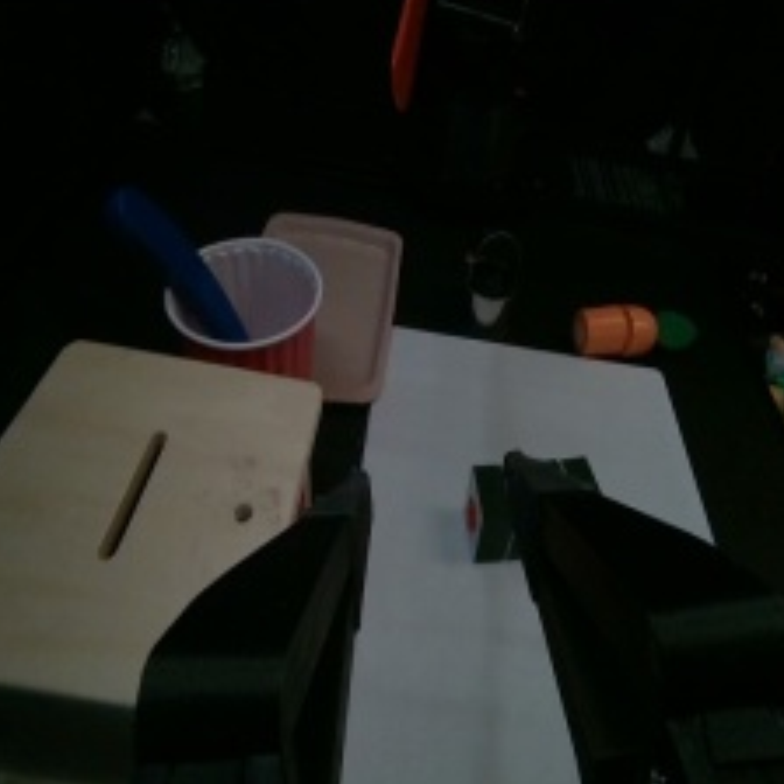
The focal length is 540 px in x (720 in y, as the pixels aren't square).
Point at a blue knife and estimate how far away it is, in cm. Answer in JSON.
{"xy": [176, 246], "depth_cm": 33.9}
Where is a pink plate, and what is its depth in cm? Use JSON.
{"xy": [358, 299], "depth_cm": 55.5}
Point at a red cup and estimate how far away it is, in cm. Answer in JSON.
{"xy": [253, 299], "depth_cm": 40.6}
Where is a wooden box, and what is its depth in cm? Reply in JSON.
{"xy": [134, 509], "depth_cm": 26.2}
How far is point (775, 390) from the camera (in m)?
0.792
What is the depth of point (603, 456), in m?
0.457
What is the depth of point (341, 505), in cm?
12.0
